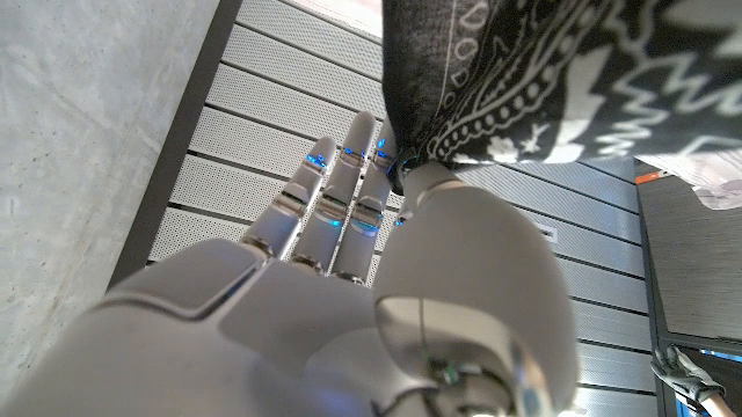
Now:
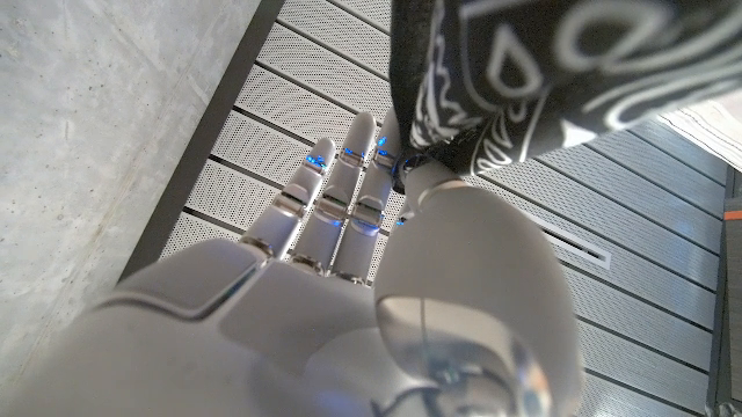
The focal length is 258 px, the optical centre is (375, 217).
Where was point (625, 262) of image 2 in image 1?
[568, 234]
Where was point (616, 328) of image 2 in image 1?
[571, 293]
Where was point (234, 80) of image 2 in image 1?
[185, 124]
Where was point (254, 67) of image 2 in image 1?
[204, 109]
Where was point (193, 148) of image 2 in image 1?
[149, 199]
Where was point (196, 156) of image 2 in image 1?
[154, 207]
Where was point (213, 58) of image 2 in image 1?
[161, 106]
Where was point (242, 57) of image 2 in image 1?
[191, 101]
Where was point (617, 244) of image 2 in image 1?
[561, 220]
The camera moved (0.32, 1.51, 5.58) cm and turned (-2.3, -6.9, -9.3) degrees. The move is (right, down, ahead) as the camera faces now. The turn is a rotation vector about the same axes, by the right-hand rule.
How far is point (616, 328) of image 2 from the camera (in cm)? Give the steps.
Match in image 1: (571, 293)
Lens distortion: small, but non-square pixels can throw off triangulation
Depth: about 128.0 cm
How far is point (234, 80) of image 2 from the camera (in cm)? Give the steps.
Match in image 1: (185, 124)
Lens distortion: small, but non-square pixels can throw off triangulation
Depth: about 100.9 cm
